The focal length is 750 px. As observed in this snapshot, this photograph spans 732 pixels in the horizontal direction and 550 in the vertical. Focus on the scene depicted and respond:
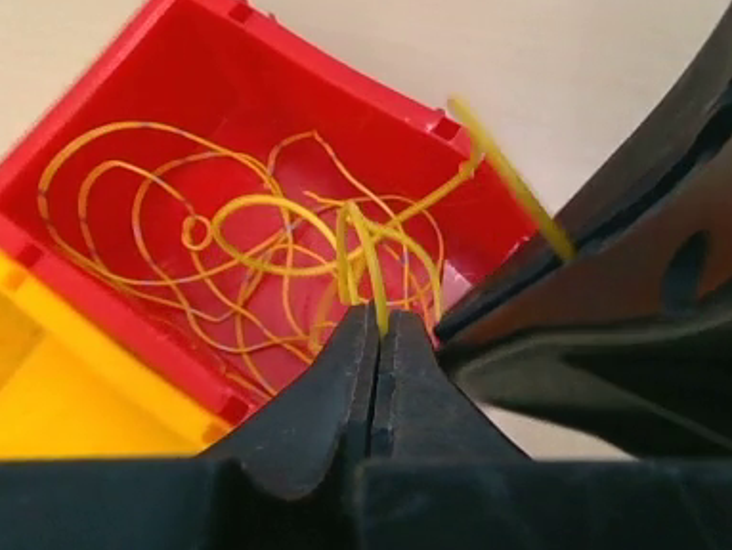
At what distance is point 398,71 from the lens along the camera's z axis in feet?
1.11

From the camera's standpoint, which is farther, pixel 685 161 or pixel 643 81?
pixel 643 81

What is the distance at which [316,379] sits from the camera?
105mm

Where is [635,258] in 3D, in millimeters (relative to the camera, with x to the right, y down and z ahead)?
(31, -2, 84)

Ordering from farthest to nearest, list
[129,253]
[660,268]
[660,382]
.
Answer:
1. [129,253]
2. [660,382]
3. [660,268]

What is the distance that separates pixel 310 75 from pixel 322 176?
7.1 centimetres

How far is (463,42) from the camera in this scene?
339 mm

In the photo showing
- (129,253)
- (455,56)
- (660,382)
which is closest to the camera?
(660,382)

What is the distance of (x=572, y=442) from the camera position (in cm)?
28.8

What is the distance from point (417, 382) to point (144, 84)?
22.3 cm

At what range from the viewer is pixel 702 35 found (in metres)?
0.32

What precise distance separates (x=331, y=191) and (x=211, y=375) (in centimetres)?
11.8

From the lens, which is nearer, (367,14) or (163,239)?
(163,239)

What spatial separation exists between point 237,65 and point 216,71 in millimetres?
20

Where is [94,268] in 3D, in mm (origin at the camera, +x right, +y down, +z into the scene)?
(-104, -3, 294)

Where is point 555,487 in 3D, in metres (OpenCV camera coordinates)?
(0.008, 0.009, 0.033)

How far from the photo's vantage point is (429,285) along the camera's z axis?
0.31 m

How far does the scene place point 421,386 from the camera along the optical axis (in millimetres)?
101

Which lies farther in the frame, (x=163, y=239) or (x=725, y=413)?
(x=163, y=239)

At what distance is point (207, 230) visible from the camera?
1.068 ft

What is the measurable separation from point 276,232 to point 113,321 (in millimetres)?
96

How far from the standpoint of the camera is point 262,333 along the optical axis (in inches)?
12.19

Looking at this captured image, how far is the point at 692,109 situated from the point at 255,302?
9.74 inches
